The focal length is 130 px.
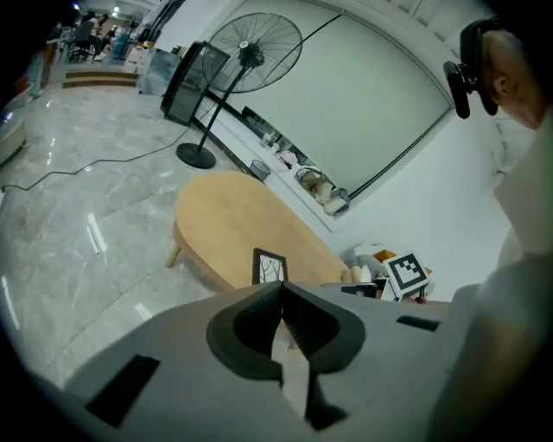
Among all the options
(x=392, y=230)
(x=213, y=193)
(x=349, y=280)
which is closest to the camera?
(x=213, y=193)

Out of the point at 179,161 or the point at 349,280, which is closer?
the point at 349,280

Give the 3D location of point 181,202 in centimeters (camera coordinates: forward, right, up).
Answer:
(29.3, -25.4, 4.4)

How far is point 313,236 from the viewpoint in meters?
0.652

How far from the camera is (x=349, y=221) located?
4.253 feet

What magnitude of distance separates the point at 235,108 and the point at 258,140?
57.1 centimetres

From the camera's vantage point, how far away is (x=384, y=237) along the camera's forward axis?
122.2 cm

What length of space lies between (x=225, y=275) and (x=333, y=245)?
145.4 cm

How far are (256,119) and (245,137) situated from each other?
0.334 metres

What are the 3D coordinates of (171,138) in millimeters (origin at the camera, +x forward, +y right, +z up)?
(996, -1104, 837)

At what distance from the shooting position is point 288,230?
0.540 metres

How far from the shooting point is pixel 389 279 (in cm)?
15.7

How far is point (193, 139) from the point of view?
1.228 m

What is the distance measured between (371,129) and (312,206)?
1.071 m

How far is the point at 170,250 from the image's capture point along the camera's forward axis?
1.805ft

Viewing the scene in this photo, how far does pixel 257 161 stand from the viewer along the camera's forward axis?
4.325 feet

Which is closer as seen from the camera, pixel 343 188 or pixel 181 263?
pixel 181 263
